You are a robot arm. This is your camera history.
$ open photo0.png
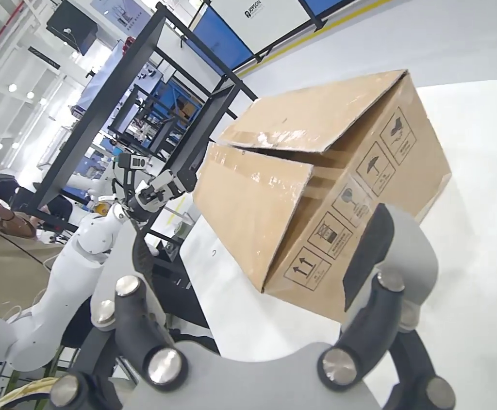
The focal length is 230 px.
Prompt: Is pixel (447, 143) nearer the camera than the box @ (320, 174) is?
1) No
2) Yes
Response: 1)

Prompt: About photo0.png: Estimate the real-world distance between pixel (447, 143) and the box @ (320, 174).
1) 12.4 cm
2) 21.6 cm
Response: 2)

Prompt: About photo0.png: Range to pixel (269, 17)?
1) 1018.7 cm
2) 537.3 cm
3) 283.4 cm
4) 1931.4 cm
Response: 3)

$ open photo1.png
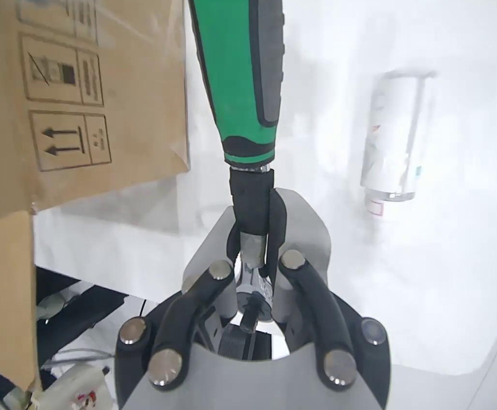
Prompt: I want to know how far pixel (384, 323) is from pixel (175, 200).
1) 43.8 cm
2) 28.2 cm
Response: 2)

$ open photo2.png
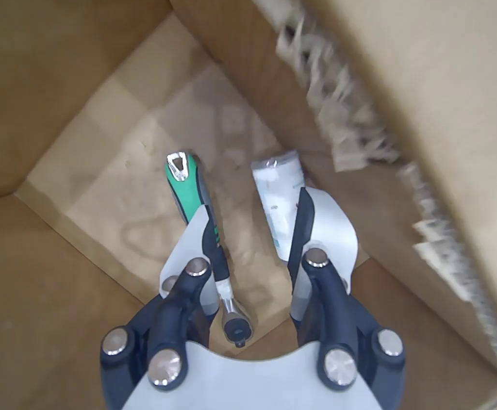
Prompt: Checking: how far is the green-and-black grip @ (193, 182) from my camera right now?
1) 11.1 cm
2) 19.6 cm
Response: 2)

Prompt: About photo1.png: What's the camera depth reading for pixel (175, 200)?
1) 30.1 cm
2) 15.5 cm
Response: 1)

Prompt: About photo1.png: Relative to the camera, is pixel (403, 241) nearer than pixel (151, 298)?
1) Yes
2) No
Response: 1)

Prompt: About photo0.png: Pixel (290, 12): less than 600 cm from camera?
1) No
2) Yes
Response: 2)

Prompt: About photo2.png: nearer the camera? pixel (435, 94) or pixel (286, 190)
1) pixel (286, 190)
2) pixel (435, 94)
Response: 2)

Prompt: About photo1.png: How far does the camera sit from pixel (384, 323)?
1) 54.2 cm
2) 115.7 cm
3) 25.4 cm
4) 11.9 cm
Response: 3)

